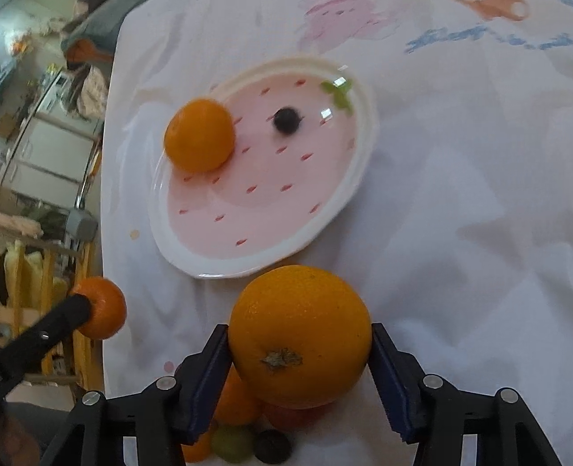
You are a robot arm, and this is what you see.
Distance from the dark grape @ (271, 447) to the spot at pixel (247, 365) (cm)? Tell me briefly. The spot at pixel (247, 365) and the dark grape @ (271, 447) sit about 8.3 centimeters from each other.
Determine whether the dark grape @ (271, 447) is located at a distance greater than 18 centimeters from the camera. No
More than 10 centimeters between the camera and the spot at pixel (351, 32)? Yes
